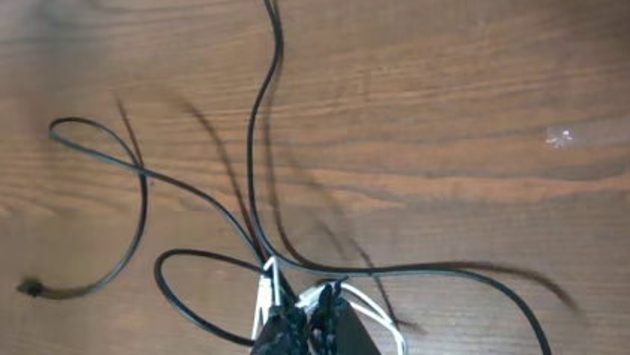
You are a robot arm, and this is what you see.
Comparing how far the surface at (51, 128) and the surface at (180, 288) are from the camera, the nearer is the surface at (180, 288).
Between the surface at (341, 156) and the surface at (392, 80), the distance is 7.2 centimeters.
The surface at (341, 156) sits 39.0 centimeters from the camera.
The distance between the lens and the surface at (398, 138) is 37.4 centimeters.
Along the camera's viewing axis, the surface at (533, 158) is 33.5 centimeters out.
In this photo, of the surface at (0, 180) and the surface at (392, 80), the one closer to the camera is the surface at (392, 80).
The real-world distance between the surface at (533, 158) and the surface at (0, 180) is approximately 56.6 centimeters.
